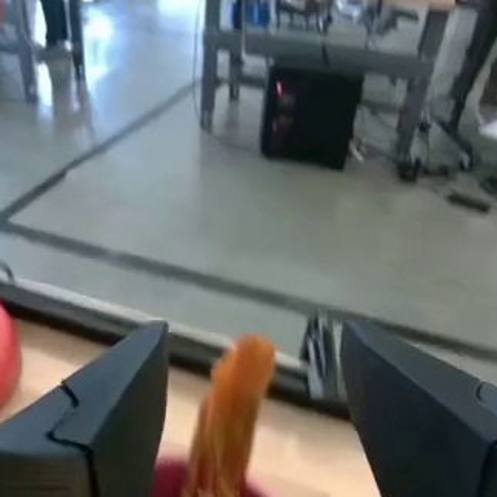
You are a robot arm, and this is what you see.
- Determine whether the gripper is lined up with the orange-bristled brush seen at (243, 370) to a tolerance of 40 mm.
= yep
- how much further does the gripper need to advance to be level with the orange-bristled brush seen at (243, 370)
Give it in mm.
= 15
